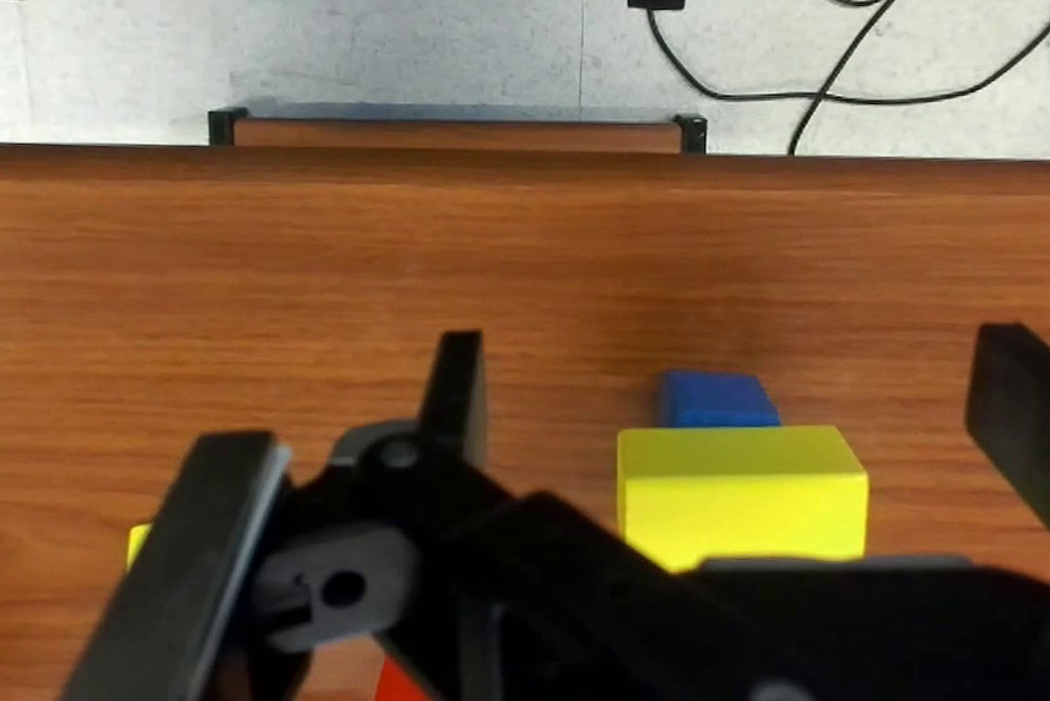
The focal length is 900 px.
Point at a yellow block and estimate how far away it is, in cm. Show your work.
Position in the image: (743, 494)
Edges: (617, 500), (866, 496)
Span in the image = sqrt((866 - 617)**2 + (500 - 496)**2) = 249 px
Physical span ~ 5.8 cm
Distance from the camera = focal length * physical span / span in the image = 900 * 5.8 / 249 = 21.0 cm
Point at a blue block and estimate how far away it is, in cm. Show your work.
Position in the image: (718, 400)
Edges: (659, 398), (770, 398)
Span in the image = 770 - 659 = 111 px
Physical span ~ 3.3 cm
Distance from the camera = focal length * physical span / span in the image = 900 * 3.3 / 111 = 26.8 cm
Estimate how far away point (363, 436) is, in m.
0.119
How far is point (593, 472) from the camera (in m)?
0.288
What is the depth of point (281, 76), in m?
1.002
